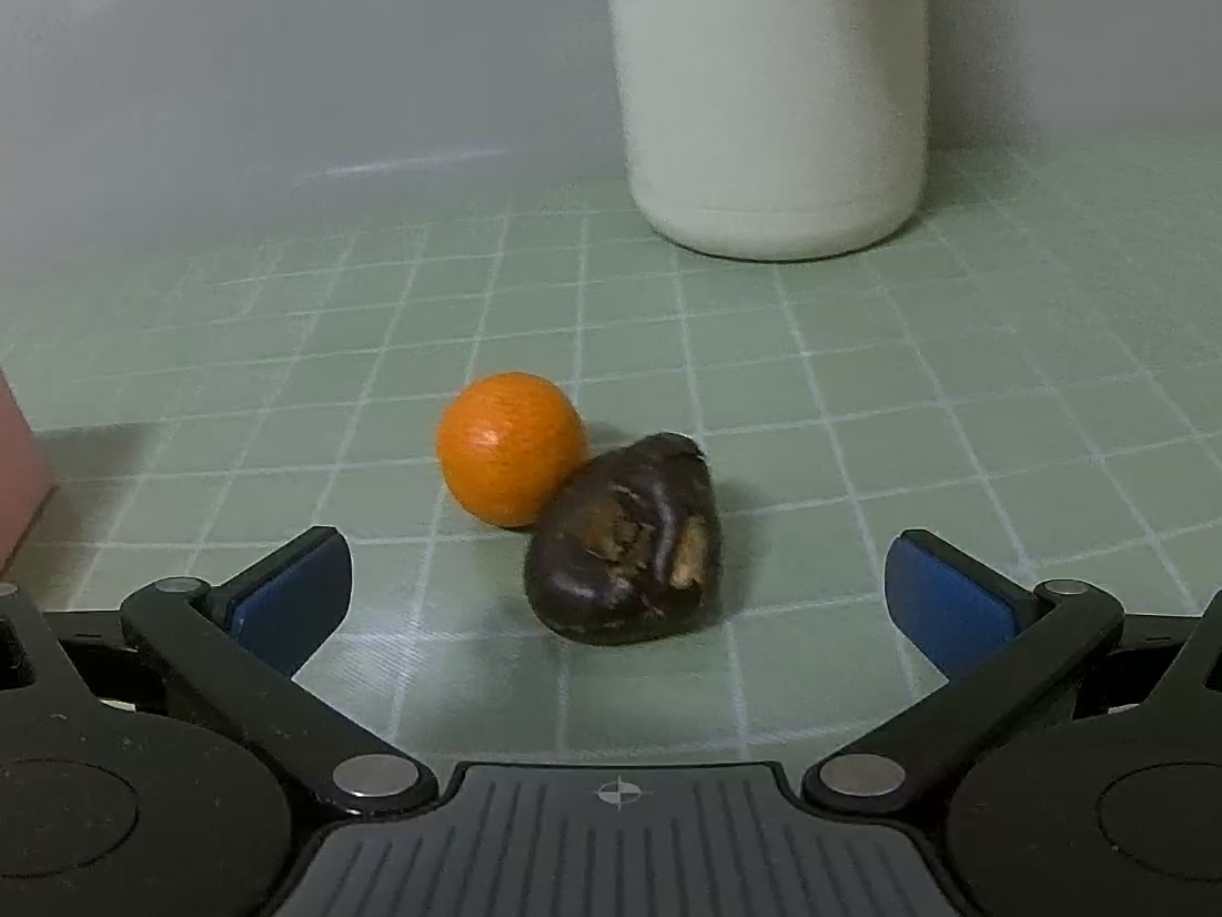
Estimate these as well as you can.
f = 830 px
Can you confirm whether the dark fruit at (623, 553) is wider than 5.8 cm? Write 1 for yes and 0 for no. 0
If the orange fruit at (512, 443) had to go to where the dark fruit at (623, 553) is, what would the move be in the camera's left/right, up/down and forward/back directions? right: 2.6 cm; down: 2.0 cm; back: 2.6 cm
